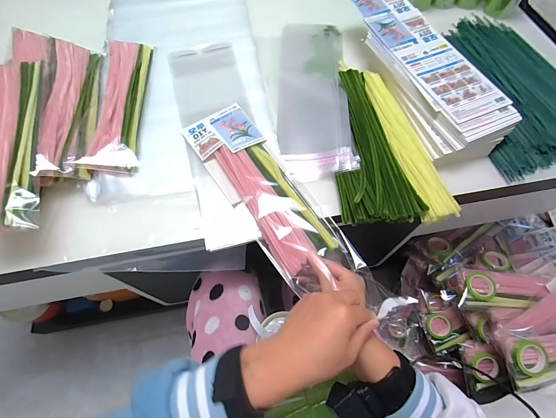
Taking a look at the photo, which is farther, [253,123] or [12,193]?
[253,123]

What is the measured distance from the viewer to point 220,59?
591 mm

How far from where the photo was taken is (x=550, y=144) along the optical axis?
491 millimetres

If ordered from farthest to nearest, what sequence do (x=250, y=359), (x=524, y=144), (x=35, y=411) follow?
(x=35, y=411) → (x=524, y=144) → (x=250, y=359)

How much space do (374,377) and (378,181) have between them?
0.865ft

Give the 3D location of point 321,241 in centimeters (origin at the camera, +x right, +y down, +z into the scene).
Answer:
(5.9, 4.4, 39.6)

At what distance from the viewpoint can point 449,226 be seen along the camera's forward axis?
0.768 meters

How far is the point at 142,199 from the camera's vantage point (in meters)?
0.457

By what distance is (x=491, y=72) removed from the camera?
0.577 meters

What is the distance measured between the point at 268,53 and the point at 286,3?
0.325 m

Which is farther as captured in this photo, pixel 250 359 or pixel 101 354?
pixel 101 354

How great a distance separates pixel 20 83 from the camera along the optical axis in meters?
0.469

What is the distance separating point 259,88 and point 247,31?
182 millimetres

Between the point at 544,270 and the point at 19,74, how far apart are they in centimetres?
117.9

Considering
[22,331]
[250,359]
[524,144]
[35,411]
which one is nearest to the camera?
[250,359]

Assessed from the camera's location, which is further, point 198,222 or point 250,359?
point 198,222

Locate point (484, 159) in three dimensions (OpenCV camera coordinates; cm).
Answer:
(35.5, -8.4, 50.0)

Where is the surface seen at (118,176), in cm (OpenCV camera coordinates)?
(-25.4, -5.2, 46.3)

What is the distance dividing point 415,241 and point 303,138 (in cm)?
44.8

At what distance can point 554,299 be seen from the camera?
635 mm

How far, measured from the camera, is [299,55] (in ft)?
2.003

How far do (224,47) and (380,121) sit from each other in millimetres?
363

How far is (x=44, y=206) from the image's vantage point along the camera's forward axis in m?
0.450
